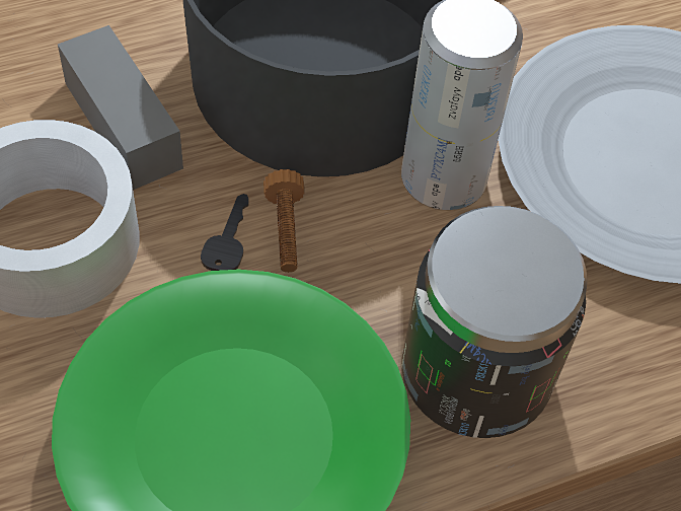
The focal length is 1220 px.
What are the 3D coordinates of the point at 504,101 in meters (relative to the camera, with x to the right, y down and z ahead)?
(0.090, -0.084, 0.666)

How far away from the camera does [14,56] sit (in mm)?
787

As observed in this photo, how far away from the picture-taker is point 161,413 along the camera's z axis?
0.650 meters

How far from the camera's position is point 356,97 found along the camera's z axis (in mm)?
685

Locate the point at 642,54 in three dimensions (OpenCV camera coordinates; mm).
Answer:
(200, -133, 800)

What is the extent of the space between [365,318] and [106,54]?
227 mm

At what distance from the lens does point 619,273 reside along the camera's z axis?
2.359ft

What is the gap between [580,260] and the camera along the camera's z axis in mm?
593

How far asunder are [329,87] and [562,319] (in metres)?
0.194

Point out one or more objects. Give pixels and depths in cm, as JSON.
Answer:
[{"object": "bolt", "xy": [285, 198], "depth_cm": 71.6}, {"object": "key", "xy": [226, 241], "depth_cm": 71.3}, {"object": "can", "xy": [459, 100], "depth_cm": 64.9}]

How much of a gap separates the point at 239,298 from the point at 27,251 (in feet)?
0.379

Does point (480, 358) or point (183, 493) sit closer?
point (480, 358)

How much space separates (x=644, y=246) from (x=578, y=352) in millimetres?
81

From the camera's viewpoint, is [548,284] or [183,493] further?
[183,493]

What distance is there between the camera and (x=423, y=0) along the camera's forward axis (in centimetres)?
79.8

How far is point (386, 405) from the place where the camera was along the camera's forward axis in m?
0.643

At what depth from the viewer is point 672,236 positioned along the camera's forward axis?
73.0 centimetres
